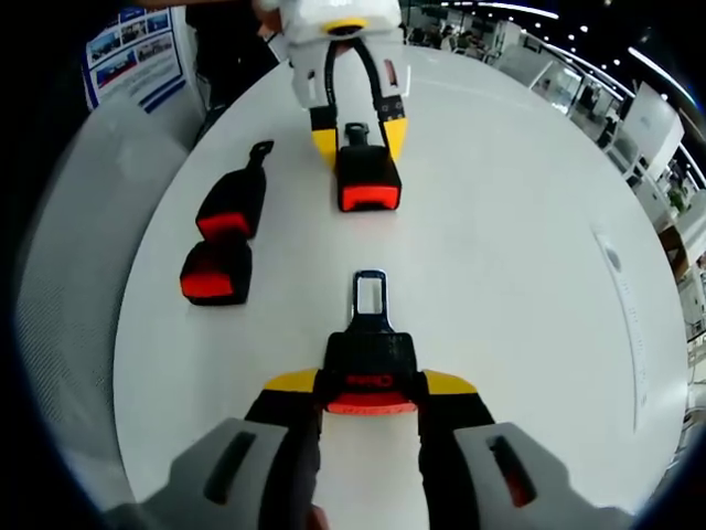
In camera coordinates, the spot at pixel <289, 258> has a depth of 0.167 m.
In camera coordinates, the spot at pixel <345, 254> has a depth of 0.170 m.
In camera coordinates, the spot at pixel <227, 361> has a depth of 0.129 m.
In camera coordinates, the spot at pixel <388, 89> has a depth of 0.147 m.
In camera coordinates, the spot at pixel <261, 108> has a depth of 0.315 m.
